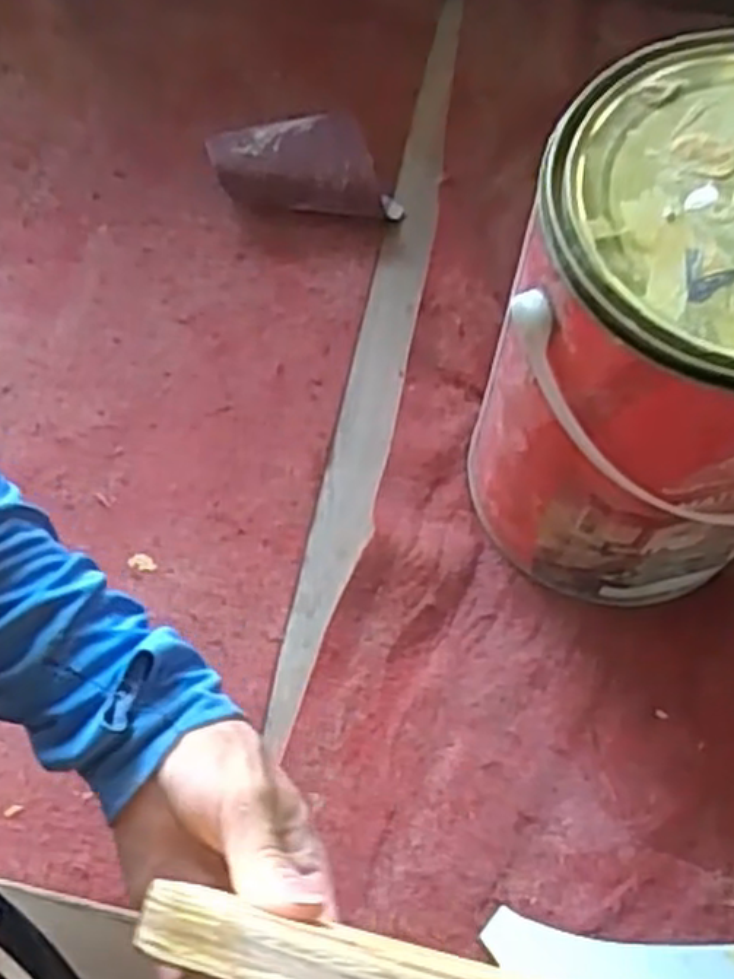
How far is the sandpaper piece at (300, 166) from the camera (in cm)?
68.1
